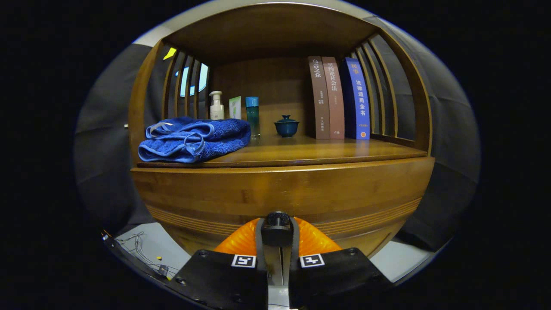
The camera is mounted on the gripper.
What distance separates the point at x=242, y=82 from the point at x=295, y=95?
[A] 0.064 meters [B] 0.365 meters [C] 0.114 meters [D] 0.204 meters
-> [D]
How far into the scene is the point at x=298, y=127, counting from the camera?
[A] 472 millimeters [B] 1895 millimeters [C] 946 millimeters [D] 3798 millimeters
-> [A]
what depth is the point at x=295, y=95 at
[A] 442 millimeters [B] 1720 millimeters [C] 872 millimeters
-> [A]
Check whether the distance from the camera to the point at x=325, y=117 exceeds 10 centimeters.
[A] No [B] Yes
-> [B]
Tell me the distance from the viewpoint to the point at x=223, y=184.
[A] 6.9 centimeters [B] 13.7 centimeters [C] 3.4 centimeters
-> [B]
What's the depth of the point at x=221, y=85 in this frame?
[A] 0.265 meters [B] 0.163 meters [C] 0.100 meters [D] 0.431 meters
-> [D]
